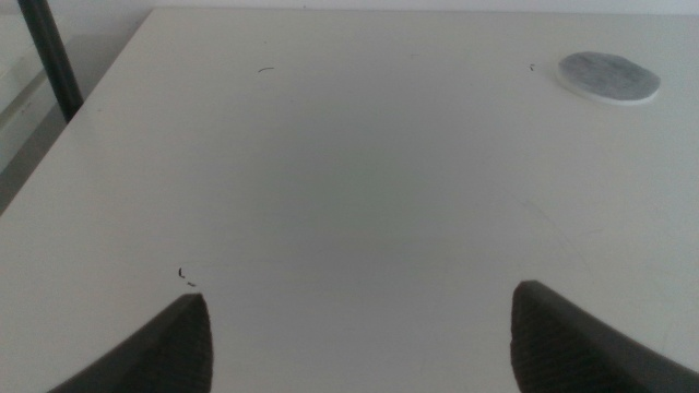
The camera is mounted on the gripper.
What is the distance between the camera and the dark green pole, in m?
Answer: About 0.399 m from the camera.
